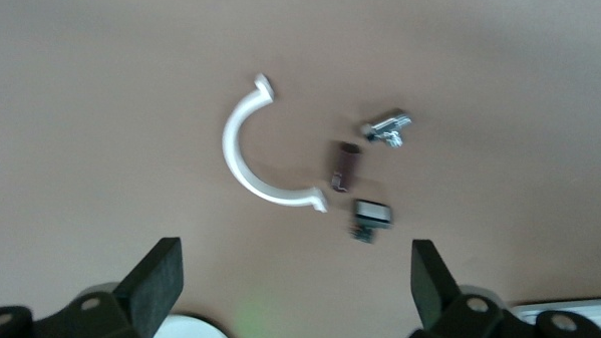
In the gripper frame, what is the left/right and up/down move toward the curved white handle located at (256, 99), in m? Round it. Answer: The gripper should go 0.07 m left and 0.05 m up.
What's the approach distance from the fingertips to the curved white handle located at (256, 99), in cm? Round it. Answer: Still 33 cm.
